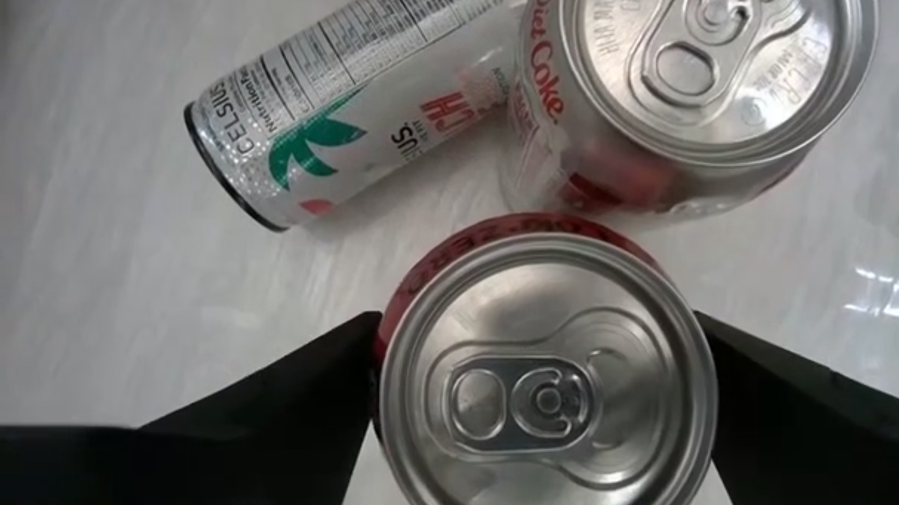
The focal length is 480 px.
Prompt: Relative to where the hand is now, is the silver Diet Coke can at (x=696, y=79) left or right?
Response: Right

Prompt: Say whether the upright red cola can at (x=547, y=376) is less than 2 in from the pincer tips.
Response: Yes

